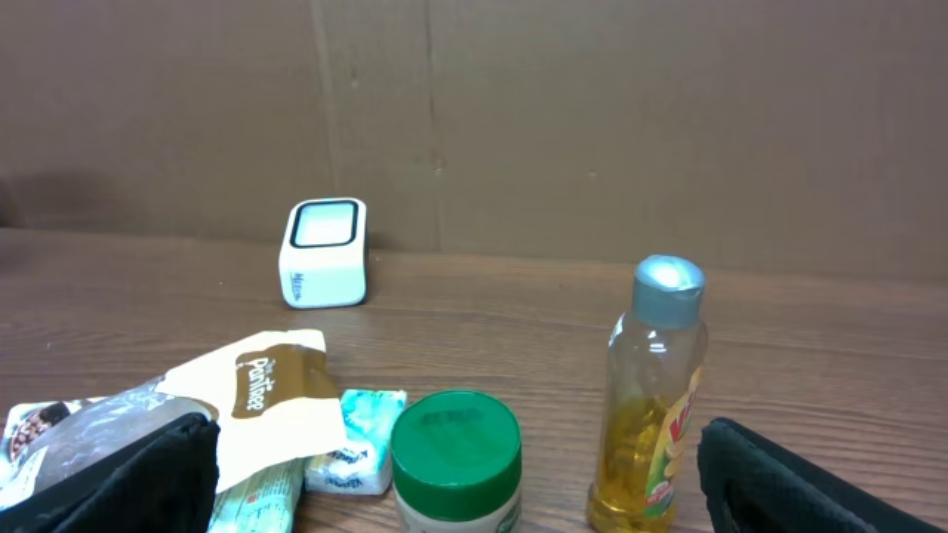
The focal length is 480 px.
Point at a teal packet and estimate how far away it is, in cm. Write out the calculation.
Position in the image: (357, 437)
Endpoints: (344, 494), (367, 390)
Size in the image = √((367 - 344)² + (494 - 390)²) = 107 px
Real size ≈ 7.1 cm
Depth = focal length · real size / size in the image = 480 · 7.1 / 107 = 31.9 cm
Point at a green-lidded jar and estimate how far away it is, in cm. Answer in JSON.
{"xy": [458, 458], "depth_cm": 22.1}
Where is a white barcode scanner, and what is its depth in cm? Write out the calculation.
Position in the image: (323, 252)
Endpoints: (280, 253), (366, 253)
Size in the image = 366 - 280 = 86 px
Real size ≈ 9.1 cm
Depth = focal length · real size / size in the image = 480 · 9.1 / 86 = 50.8 cm
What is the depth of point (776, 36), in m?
0.474
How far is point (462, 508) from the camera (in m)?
0.213
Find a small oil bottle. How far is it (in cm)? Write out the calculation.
Position in the image: (652, 401)
Endpoints: (607, 390), (690, 401)
Size in the image = √((690 - 607)² + (401 - 390)²) = 84 px
Real size ≈ 3.9 cm
Depth = focal length · real size / size in the image = 480 · 3.9 / 84 = 22.3 cm
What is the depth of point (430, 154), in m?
0.607
